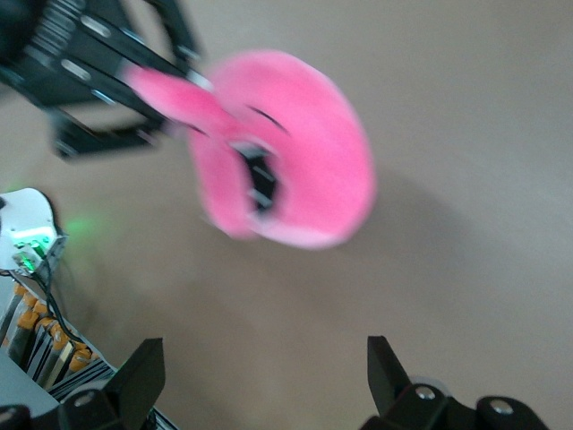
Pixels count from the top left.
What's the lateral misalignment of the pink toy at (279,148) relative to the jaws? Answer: Right: 0.6 centimeters.
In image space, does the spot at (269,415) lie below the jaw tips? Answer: Yes.
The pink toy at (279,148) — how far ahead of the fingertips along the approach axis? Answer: 6.7 centimeters.
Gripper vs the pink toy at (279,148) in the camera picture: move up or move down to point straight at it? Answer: Up.
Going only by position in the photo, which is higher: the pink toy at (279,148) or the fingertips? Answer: The pink toy at (279,148).
